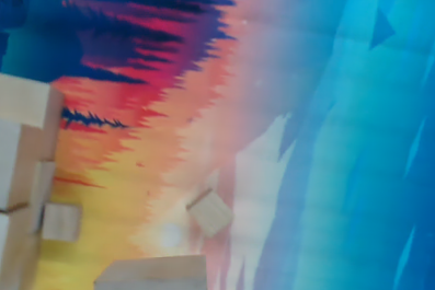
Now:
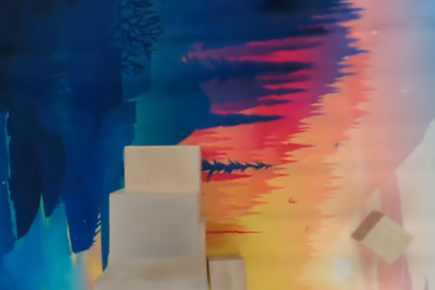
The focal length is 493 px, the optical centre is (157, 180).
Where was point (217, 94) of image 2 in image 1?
[90, 46]
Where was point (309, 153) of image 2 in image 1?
[164, 123]
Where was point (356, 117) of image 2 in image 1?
[212, 98]
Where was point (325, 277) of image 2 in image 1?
[155, 240]
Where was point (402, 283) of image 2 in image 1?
[222, 259]
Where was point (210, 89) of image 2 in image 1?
[85, 39]
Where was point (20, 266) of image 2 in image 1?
out of view
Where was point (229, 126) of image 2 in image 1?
[95, 80]
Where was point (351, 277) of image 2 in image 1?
[178, 245]
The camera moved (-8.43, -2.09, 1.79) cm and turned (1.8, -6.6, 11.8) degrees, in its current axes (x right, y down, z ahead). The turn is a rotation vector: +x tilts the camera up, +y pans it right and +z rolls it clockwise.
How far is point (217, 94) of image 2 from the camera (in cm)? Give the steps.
Match in image 1: (90, 46)
Lens distortion: small
With the camera's turn undone = (90, 46) rotated by (-1.8, 6.6, -11.8) degrees = (123, 74)
Disparity in x = 123 - 217 = -94 px
Pixels from centre = 123 - 157 = -34 px
Depth = (focal length * move right - pixels from centre * move ahead) / disparity = (493 * (-8.43) - (-34) * 1.79) / (-94) = (-4155.99 - (-60.86)) / (-94) = -4095.13 / (-94) = 43.6 cm
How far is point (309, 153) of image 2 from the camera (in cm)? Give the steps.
Match in image 1: (164, 123)
Lens distortion: small
With the camera's turn undone = (164, 123) rotated by (-1.8, 6.6, -11.8) degrees = (210, 132)
Disparity in x = 210 - 309 = -99 px
Pixels from centre = 210 - 157 = 53 px
Depth = (focal length * move right - pixels from centre * move ahead) / disparity = (493 * (-8.43) - 53 * 1.79) / (-99) = (-4155.99 - 94.87) / (-99) = -4250.86 / (-99) = 42.9 cm
